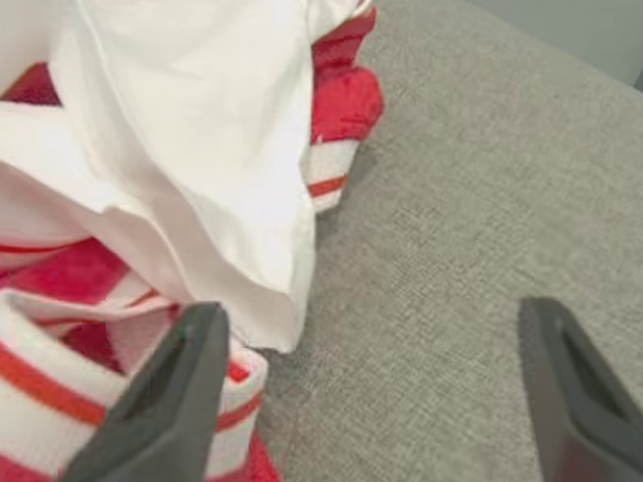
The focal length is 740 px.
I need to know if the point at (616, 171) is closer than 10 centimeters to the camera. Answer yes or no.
No
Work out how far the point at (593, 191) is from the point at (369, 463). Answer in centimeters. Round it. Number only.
12
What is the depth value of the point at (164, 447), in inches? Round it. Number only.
3
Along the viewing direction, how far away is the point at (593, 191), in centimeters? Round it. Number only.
23
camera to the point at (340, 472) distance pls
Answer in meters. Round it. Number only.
0.17
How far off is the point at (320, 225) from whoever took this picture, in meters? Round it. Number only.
0.21
